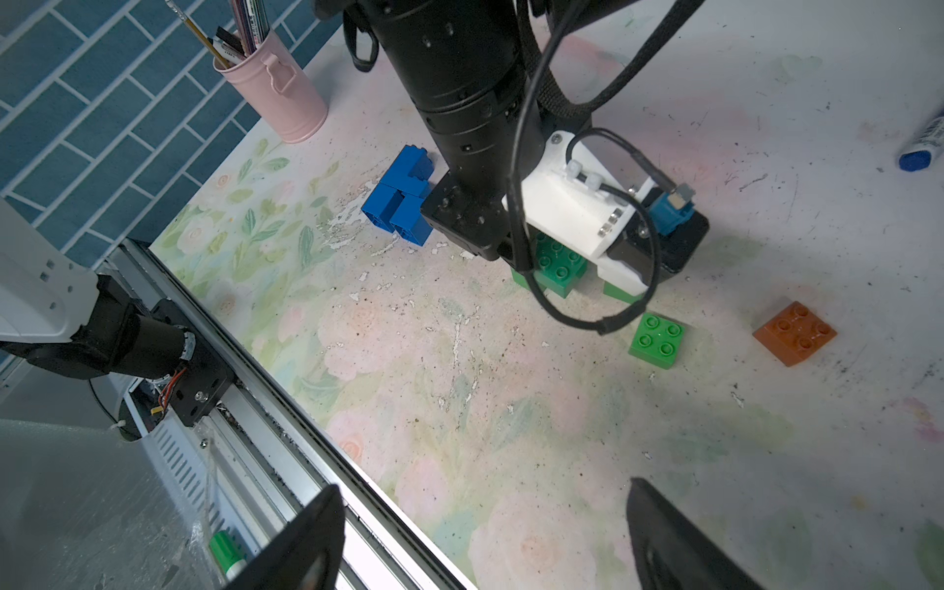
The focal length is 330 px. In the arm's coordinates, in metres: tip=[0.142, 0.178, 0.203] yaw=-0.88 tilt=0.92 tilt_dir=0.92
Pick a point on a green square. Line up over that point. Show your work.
Green square: pixel (657, 339)
Where the gripper would land: (547, 476)
Offset right in the picture ≈ 0.095 m
Offset up in the picture ≈ 0.094 m
Picture right, in the arm's axes = (cos(yaw), sin(yaw)) = (cos(-0.88), sin(-0.88)) = (0.637, -0.771)
Picture up, in the arm's axes = (-sin(yaw), cos(yaw)) = (0.771, 0.637)
Move = offset right · picture right + offset up · picture up = 0.095 · (0.637, -0.771) + 0.094 · (0.771, 0.637) = (0.133, -0.013) m
Goal = tip + move = (0.142, 0.178) + (0.133, -0.013) = (0.275, 0.165) m
Length of the move = √(0.133² + (-0.013)²) = 0.134 m
Already lined up (within 0.02 m)? 0.134 ≥ 0.02, so no
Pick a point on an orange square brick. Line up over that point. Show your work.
Orange square brick: pixel (794, 335)
Where the gripper would land: (547, 476)
Offset right in the picture ≈ 0.184 m
Offset up in the picture ≈ 0.089 m
Picture right, in the arm's axes = (cos(yaw), sin(yaw)) = (cos(-0.88), sin(-0.88)) = (0.637, -0.771)
Picture up, in the arm's axes = (-sin(yaw), cos(yaw)) = (0.771, 0.637)
Move = offset right · picture right + offset up · picture up = 0.184 · (0.637, -0.771) + 0.089 · (0.771, 0.637) = (0.186, -0.085) m
Goal = tip + move = (0.142, 0.178) + (0.186, -0.085) = (0.328, 0.093) m
Length of the move = √(0.186² + (-0.085)²) = 0.205 m
Already lined up (within 0.02 m)? 0.205 ≥ 0.02, so no
